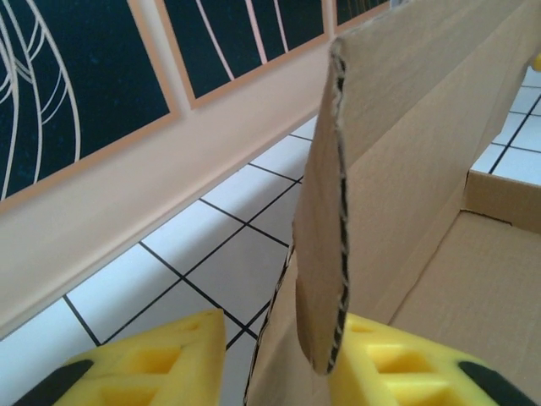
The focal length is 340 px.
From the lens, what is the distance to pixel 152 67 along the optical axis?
0.407m

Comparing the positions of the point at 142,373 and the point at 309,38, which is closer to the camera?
the point at 142,373

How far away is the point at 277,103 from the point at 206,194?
219 mm

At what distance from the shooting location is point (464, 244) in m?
0.325

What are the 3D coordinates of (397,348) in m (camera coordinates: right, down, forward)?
(0.028, 0.031, 0.072)

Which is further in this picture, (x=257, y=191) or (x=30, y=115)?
(x=257, y=191)

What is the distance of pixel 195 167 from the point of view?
19.63 inches

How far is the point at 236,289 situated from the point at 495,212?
273mm

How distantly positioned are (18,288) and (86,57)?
10.48 inches

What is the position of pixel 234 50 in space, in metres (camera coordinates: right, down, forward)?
(-0.050, -0.225, 0.485)

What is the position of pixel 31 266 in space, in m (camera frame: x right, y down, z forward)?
(-0.270, 0.069, 0.376)

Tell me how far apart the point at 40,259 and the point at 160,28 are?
30.5cm

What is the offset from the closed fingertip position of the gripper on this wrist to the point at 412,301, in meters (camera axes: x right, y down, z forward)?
(0.122, 0.049, 0.193)

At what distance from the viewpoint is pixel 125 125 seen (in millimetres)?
406

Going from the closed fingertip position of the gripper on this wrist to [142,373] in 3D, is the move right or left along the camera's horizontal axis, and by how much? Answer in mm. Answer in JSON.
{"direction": "left", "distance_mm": 27}

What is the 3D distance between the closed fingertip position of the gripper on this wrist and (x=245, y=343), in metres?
0.217

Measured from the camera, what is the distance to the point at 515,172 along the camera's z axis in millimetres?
397

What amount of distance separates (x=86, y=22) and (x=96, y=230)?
0.235 m

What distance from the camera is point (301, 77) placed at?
608 mm

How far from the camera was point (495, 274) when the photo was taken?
0.295m

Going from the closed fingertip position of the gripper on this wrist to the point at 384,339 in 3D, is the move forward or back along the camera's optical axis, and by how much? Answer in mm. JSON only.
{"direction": "back", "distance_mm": 20}

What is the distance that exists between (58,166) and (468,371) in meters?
0.413

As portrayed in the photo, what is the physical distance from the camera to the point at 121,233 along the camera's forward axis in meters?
0.440

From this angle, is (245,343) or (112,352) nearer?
(112,352)

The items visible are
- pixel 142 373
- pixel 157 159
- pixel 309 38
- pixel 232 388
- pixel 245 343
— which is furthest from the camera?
pixel 309 38

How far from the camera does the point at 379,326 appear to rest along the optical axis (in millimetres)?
80

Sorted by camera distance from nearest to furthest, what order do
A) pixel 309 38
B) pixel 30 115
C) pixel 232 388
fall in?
pixel 232 388
pixel 30 115
pixel 309 38
